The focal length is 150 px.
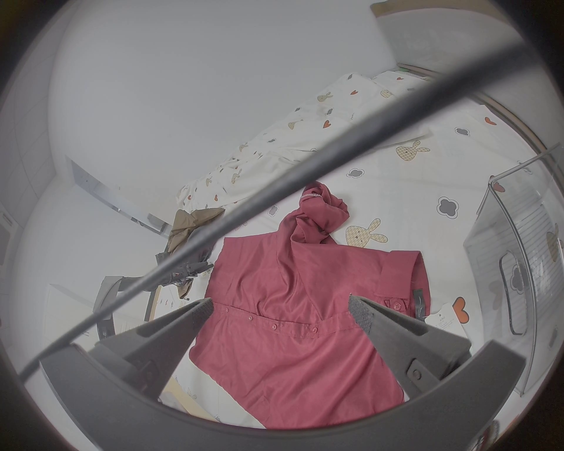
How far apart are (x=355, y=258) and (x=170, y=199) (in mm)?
1976

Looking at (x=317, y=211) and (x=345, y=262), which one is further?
(x=317, y=211)

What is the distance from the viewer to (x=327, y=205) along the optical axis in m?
0.277

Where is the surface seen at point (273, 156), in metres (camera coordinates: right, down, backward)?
(-0.030, -0.259, -0.534)

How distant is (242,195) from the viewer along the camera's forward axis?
71.0 centimetres

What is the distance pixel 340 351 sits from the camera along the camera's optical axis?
199 millimetres

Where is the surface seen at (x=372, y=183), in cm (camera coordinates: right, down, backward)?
(21.6, -10.2, -32.4)

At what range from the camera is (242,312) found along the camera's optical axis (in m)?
0.369

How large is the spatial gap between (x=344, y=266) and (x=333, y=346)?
13.9 centimetres

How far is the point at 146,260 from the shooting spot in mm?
2348

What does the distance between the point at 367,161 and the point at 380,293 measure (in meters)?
0.335

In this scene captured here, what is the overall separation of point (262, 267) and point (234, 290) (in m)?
0.122

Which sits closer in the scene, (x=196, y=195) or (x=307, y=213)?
(x=307, y=213)

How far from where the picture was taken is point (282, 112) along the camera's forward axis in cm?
80.0

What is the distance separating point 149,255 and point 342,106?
3.657 metres

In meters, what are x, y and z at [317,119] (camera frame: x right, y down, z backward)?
(0.151, -0.446, -0.549)

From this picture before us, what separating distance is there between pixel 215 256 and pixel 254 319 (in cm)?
36.3

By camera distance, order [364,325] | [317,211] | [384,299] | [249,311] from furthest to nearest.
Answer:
1. [249,311]
2. [317,211]
3. [384,299]
4. [364,325]

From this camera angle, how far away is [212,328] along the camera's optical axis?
0.407 metres

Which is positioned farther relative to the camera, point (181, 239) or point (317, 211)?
point (181, 239)

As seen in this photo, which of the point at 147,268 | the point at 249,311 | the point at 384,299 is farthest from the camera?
the point at 147,268

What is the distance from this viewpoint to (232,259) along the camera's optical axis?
1.628ft

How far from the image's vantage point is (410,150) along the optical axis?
11.32 inches
